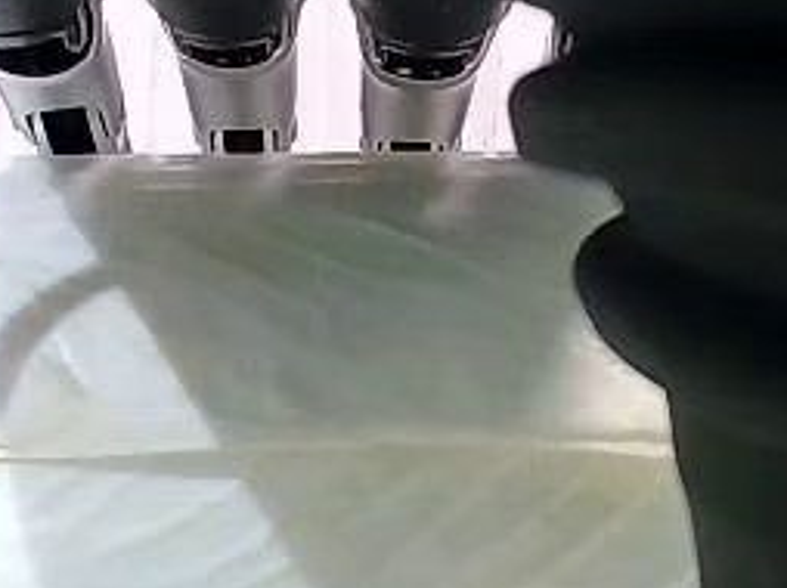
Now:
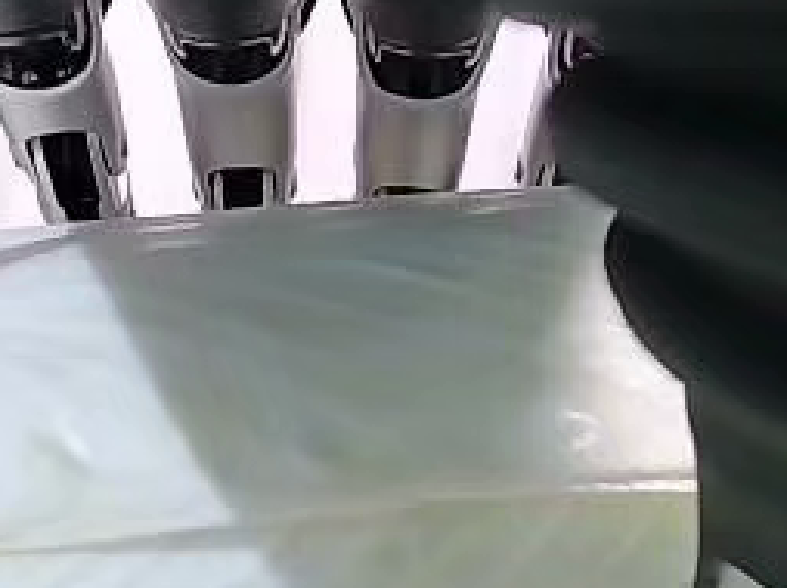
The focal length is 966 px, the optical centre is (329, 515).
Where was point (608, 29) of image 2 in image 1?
on the gripper
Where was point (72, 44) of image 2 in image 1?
on the gripper
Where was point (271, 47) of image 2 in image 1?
on the gripper
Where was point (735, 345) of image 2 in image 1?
on the gripper
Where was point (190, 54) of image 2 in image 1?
on the gripper
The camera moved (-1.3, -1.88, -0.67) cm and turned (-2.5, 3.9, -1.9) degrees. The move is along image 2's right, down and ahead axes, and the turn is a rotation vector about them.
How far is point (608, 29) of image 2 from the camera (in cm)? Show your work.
Same point in image 1: it moves with the camera, so can't triangulate
Depth ≈ 5.2 cm
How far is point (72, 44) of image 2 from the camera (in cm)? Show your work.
Same point in image 1: it moves with the camera, so can't triangulate
Depth ≈ 10.4 cm
